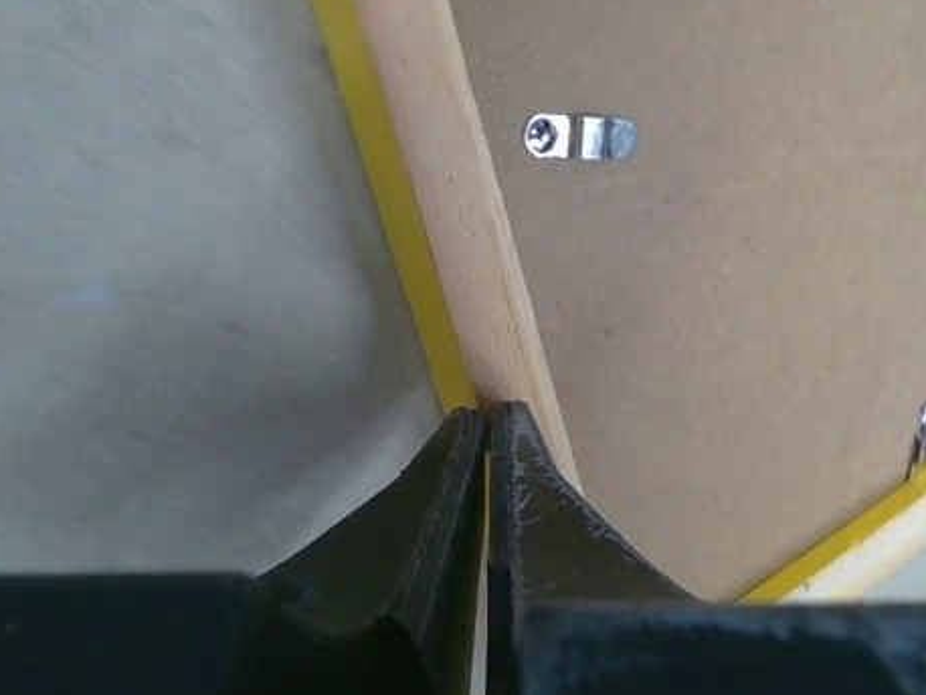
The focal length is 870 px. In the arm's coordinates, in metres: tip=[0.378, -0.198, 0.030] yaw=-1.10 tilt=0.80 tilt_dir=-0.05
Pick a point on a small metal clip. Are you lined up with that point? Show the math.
Small metal clip: at (603, 136)
Spot straight below the gripper: (450, 395)
Gap right in the image ≈ 0.029 m
Gap up in the image ≈ 0.049 m
Image right, in the arm's axes = (cos(yaw), sin(yaw)) = (cos(-1.10), sin(-1.10)) = (0.454, -0.891)
Image up, in the arm's axes = (-sin(yaw), cos(yaw)) = (0.891, 0.454)
Move = gap right × image right + gap up × image up = 0.029 × (0.454, -0.891) + 0.049 × (0.891, 0.454) = (0.057, -0.004) m
New position = tip + move = (0.378, -0.198) + (0.057, -0.004) = (0.435, -0.202) m
Length of the move = √(0.057² + (-0.004)²) = 0.057 m
Lined up (within 0.02 m)? 0.057 ≥ 0.02, so no
